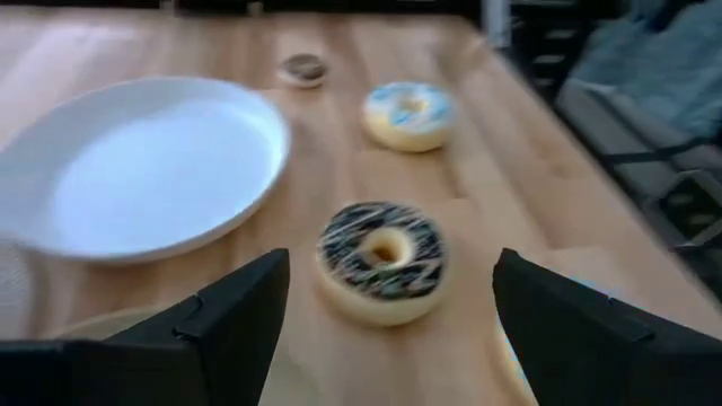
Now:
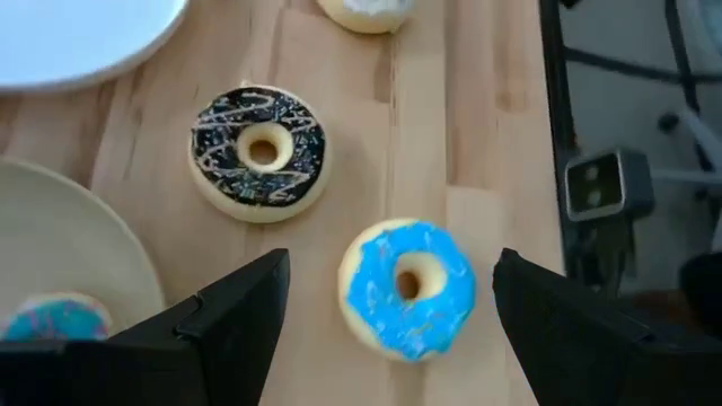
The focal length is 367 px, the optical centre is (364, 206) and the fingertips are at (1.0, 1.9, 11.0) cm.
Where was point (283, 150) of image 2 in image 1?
[403, 248]
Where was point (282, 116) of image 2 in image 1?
[391, 219]
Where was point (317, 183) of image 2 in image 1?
[445, 268]
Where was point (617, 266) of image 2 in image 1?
out of view
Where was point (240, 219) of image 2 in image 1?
[384, 323]
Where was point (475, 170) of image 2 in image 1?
[567, 233]
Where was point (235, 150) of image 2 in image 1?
[361, 257]
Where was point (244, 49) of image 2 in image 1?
[331, 186]
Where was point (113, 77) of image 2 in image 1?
[237, 225]
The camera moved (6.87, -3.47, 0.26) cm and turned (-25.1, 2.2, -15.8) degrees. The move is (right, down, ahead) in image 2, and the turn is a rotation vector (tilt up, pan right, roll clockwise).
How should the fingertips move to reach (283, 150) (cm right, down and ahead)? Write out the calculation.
Match in image 1: (403, 248)
Lens distortion: small
Without the rotation = (403, 248) rotated by (25.1, -2.2, 15.8) degrees = (400, 93)
Disparity in x = 400 − 283 = 117 px
Pixels from centre = 400 − 364 = 36 px
Depth = (focal length × move right − pixels from centre × move ahead) / disparity = (367 × 6.87 − 36 × 0.26) / 117 = (2521.29 − 9.36) / 117 = 2511.93 / 117 = 21.5 cm
Right of the camera = (x − centre x) × depth / focal length = (283 − 364) × 21.5 / 367 = -4.7 cm
Down from the camera = (y − centre y) × depth / focal length = (150 − 206) × 21.5 / 367 = -3.3 cm
Offset = (right, down, depth) − fingertips = (-4.7, -3.3, 21.5) − (1.0, 1.9, 11.0) = (-5.7, -5.2, 10.5) cm
Would the fingertips close on that exact spot? no
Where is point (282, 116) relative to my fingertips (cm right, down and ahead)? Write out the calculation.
Match in image 1: (391, 219)
Lens distortion: small
Without the rotation = (391, 219) rotated by (25.1, -2.2, 15.8) degrees = (397, 58)
Disparity in x = 397 − 282 = 115 px
Pixels from centre = 397 − 364 = 33 px
Depth = (focal length × move right − pixels from centre × move ahead) / disparity = (367 × 6.87 − 33 × 0.26) / 115 = (2521.29 − 8.58) / 115 = 2512.71 / 115 = 21.8 cm
Right of the camera = (x − centre x) × depth / focal length = (282 − 364) × 21.8 / 367 = -4.9 cm
Down from the camera = (y − centre y) × depth / focal length = (116 − 206) × 21.8 / 367 = -5.3 cm
Offset = (right, down, depth) − fingertips = (-4.9, -5.3, 21.8) − (1.0, 1.9, 11.0) = (-5.9, -7.2, 10.8) cm
Would the fingertips close on that exact spot? no
